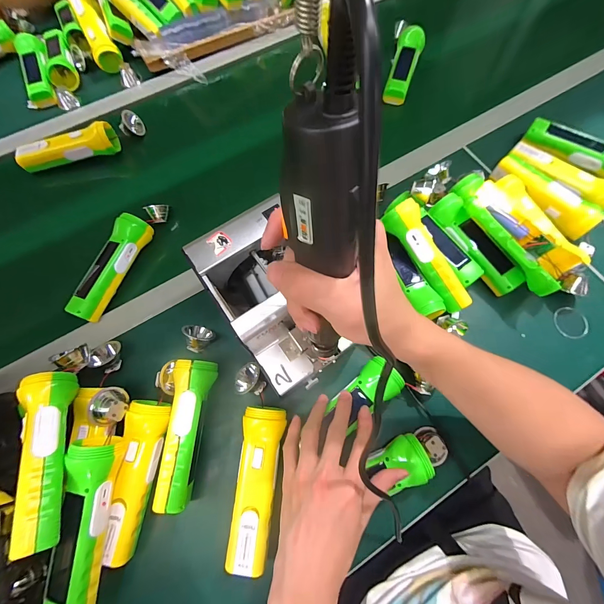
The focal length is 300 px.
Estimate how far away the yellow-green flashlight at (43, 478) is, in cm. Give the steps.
Endpoints: (46, 372), (37, 553)
Actual size ≈ 18.5 cm
Size in the image = √((46 − 37)² + (553 − 372)²) = 181 px
Distance = focal length × actual size ÷ size in the image = 300 × 18.5 ÷ 181 = 30.7 cm
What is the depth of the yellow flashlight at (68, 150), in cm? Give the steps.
Endpoints: (14, 159), (118, 135)
Actual size ≈ 18.6 cm
Size in the image = √((118 − 14)² + (159 − 135)²) = 107 px
Distance = focal length × actual size ÷ size in the image = 300 × 18.6 ÷ 107 = 52.1 cm
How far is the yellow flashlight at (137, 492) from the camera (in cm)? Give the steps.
Endpoints: (150, 400), (116, 568)
Actual size ≈ 20.1 cm
Size in the image = √((150 − 116)² + (568 − 400)²) = 171 px
Distance = focal length × actual size ÷ size in the image = 300 × 20.1 ÷ 171 = 35.3 cm
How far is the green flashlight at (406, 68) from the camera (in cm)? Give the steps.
Endpoints: (412, 24), (397, 106)
Actual size ≈ 16.4 cm
Size in the image = √((412 − 397)² + (106 − 24)²) = 83 px
Distance = focal length × actual size ÷ size in the image = 300 × 16.4 ÷ 83 = 59.3 cm
